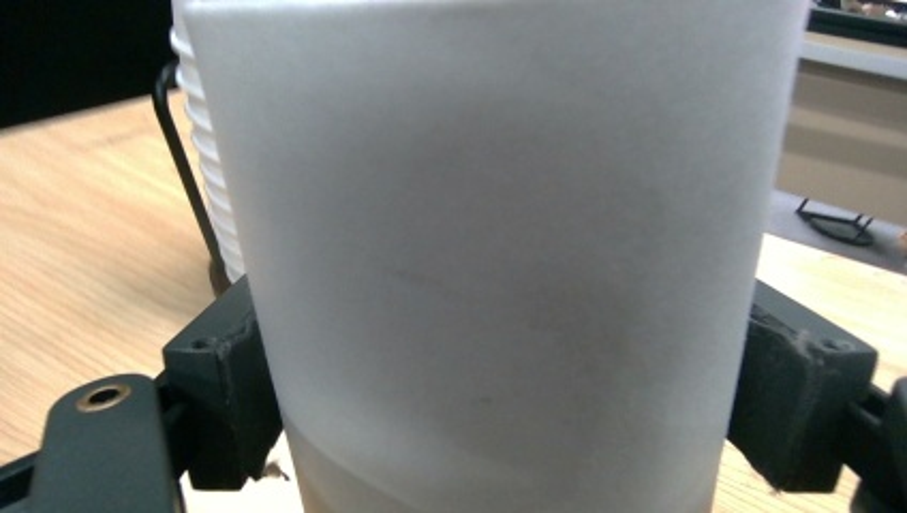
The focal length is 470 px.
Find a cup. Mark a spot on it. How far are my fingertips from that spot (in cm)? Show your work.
Where the fingertips would meet: pixel (489, 283), depth ≈ 11.2 cm
Cup: pixel (514, 246), depth ≈ 4.2 cm
Forward = object depth - fingertip depth = 4.2 - 11.2 = -7.0 cm
Right of the fingertips ≈ -0.3 cm
Down from the fingertips ≈ -0.7 cm
Distance = sqrt(forward^2 + right^2 + down^2) = sqrt((-7.0)^2 + (-0.3)^2 + (-0.7)^2) = 7.0 cm
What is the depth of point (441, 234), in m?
0.043
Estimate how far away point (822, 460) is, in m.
0.068
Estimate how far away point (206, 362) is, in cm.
6.5
